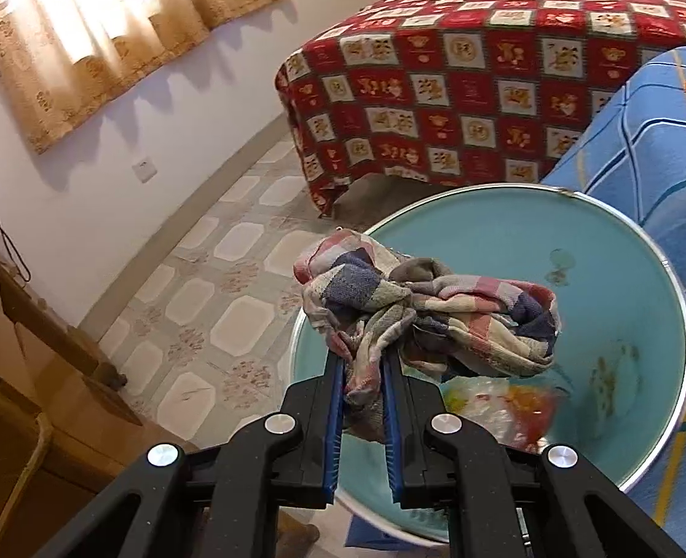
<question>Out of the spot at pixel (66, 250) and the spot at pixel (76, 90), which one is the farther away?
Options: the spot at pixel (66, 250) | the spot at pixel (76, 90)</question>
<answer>the spot at pixel (66, 250)</answer>
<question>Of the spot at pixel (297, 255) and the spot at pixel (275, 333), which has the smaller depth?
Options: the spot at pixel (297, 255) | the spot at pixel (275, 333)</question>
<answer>the spot at pixel (275, 333)</answer>
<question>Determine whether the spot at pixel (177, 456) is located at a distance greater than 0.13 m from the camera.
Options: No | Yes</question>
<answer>No</answer>
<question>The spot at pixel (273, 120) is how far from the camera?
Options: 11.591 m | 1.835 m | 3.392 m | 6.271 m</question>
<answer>1.835 m</answer>
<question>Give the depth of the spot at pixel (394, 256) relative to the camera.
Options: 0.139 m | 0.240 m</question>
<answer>0.139 m</answer>
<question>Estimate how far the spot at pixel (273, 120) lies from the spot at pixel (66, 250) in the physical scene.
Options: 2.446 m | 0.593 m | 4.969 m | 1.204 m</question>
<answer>1.204 m</answer>
